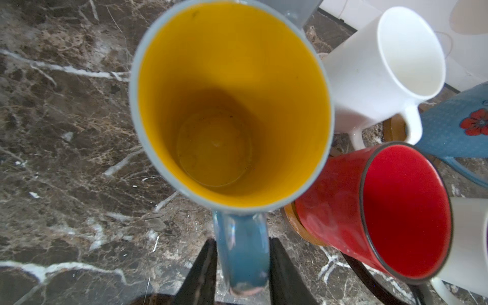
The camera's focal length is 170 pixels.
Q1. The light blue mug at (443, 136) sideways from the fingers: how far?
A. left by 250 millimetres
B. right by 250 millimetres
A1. B. right by 250 millimetres

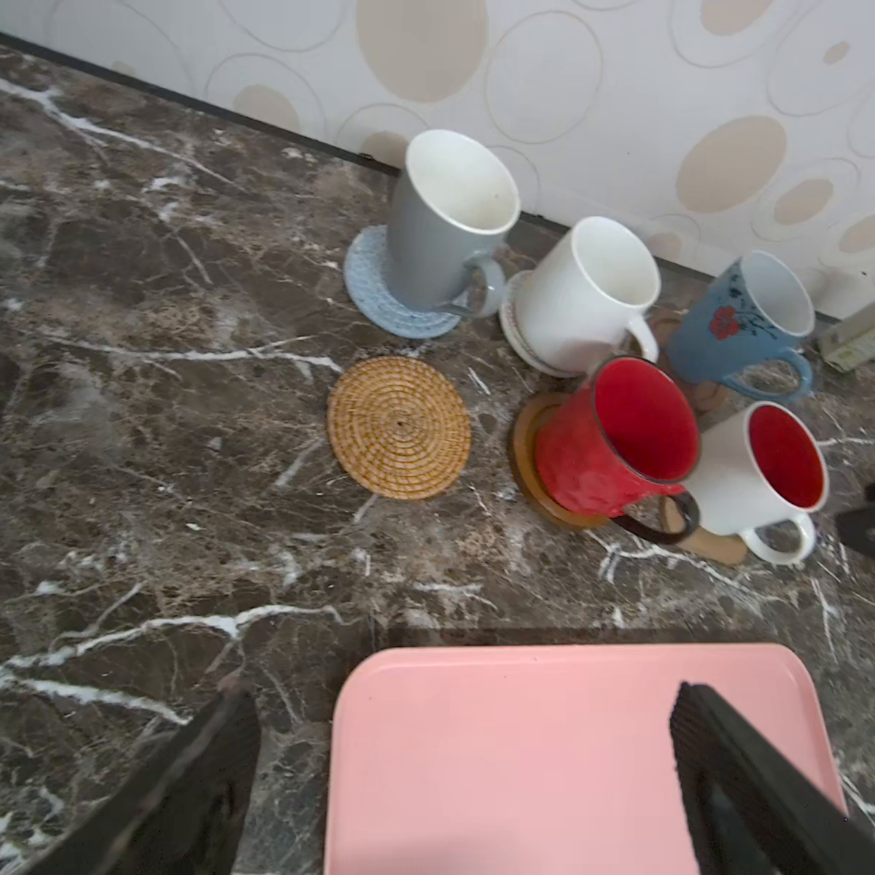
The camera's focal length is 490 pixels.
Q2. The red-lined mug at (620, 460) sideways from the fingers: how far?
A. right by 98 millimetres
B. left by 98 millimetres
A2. A. right by 98 millimetres

